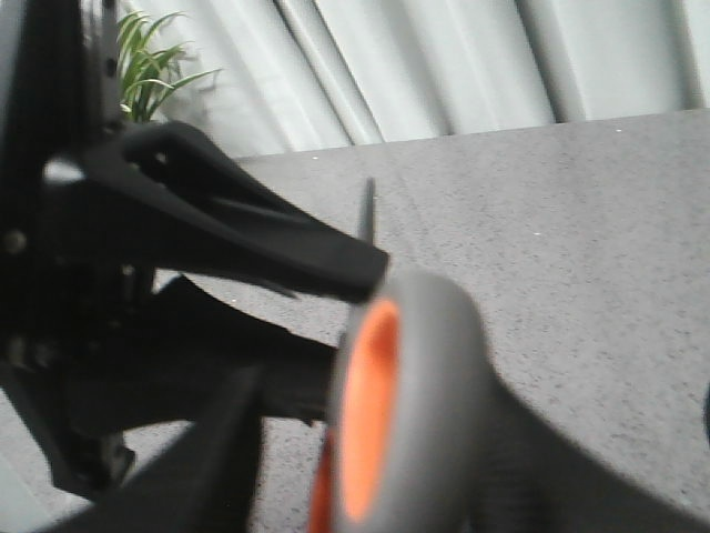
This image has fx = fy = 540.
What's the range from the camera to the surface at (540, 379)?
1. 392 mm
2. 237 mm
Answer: 1
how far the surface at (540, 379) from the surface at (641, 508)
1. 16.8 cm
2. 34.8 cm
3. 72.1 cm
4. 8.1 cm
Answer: 2
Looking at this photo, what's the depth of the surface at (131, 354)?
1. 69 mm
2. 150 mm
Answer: 2
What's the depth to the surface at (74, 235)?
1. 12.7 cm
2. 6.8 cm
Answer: 1
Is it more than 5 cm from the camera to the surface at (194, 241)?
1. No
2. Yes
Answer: 2
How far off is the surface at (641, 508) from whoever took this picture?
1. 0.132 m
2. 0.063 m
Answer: 2
